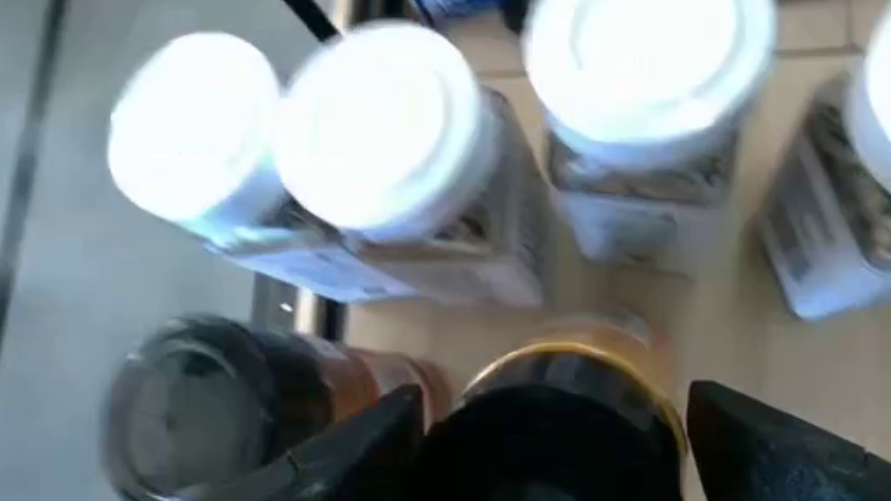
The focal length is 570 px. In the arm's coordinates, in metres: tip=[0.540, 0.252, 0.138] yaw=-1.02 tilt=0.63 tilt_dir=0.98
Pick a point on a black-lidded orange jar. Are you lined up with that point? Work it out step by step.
Black-lidded orange jar: at (549, 487)
Where the gripper would land if it went straight down: (560, 406)
Error right in the image ≈ 0.005 m
Error up in the image ≈ -0.013 m
Image right, in the arm's axes = (cos(yaw), sin(yaw)) = (cos(-1.02), sin(-1.02)) = (0.523, -0.852)
Image up, in the arm's axes = (-sin(yaw), cos(yaw)) = (0.852, 0.523)
Move = error right · image right + error up · image up = 0.005 · (0.523, -0.852) + (-0.013) · (0.852, 0.523) = (-0.008, -0.011) m
New position = tip + move = (0.540, 0.252) + (-0.008, -0.011) = (0.532, 0.241) m
Length of the move = √((-0.008)² + (-0.011)²) = 0.014 m
Lined up (within 0.02 m)? 0.014 < 0.02, so yes
